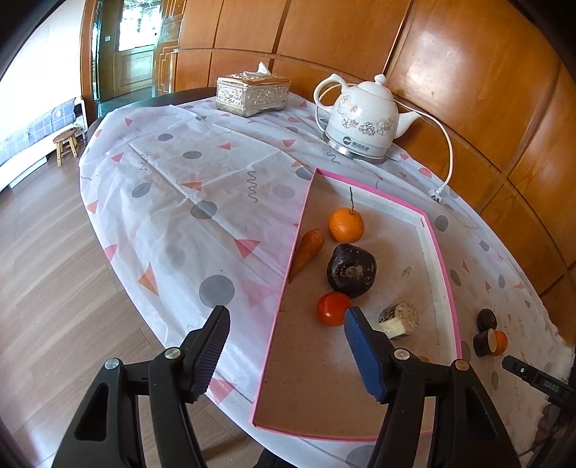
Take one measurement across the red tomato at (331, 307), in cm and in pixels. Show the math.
Physical size ≈ 2.9 cm
Edges: (324, 324), (339, 292)
Size in the image = √((339 − 324)² + (324 − 292)²) = 35 px
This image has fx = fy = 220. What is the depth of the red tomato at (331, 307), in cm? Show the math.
Distance = focal length × physical size / size in the image = 220 × 2.9 / 35 = 18.2 cm
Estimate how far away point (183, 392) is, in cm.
5.6
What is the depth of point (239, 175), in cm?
29.2
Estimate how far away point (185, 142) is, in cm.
33.1
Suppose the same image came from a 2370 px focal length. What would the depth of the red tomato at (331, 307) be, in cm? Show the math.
Distance = focal length × physical size / size in the image = 2370 × 2.9 / 35 = 196.4 cm
